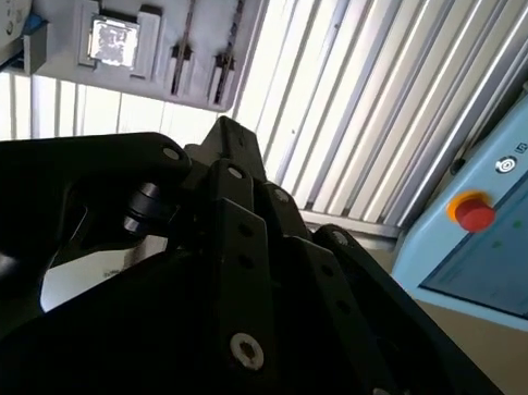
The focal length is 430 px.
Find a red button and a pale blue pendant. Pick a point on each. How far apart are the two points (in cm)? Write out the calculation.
Red button: pixel (474, 212), depth ≈ 37.0 cm
Pale blue pendant: pixel (505, 249), depth ≈ 42.0 cm
Difference across the image ≈ 7.6 cm
Depth difference = 42.0 − 37.0 = 5.0 cm
Total distance = √(difference across the image² + depth difference²) = √(7.6² + 5.0²) = 9.1 cm
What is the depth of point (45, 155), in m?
0.091
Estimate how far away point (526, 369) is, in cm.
56.4
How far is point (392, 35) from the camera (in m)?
0.346
